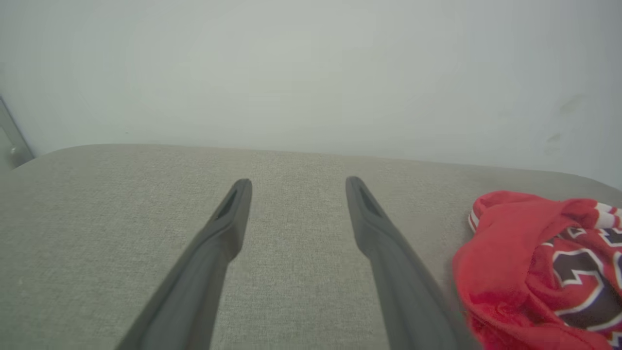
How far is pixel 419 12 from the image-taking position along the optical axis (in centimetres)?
46.0

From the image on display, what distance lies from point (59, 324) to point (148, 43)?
494 millimetres

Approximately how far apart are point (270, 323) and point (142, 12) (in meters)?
0.56

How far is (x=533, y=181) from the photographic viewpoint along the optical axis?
41.2 centimetres

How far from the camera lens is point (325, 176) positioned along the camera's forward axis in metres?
0.35

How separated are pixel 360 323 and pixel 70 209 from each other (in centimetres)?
31.6

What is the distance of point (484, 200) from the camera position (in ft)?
0.87

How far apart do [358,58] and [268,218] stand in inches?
15.79

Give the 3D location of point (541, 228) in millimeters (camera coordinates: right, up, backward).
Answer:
(169, -45, -165)

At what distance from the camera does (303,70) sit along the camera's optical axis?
1.659 ft

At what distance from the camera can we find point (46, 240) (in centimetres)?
21.2

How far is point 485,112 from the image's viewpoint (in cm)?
57.8

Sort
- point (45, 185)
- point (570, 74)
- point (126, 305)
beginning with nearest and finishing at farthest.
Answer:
point (126, 305), point (45, 185), point (570, 74)

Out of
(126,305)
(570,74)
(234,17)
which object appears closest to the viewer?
(126,305)

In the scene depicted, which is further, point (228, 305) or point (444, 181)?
point (444, 181)

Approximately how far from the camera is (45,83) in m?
0.49

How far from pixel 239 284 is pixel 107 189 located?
0.722 ft

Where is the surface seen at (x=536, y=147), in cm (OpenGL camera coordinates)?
(63.8, 5.4, -64.0)

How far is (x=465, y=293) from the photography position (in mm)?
175

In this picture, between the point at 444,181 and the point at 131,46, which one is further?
the point at 131,46

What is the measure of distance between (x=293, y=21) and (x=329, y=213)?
1.271ft

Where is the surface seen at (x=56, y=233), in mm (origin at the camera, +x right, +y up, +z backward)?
(-247, -65, -220)
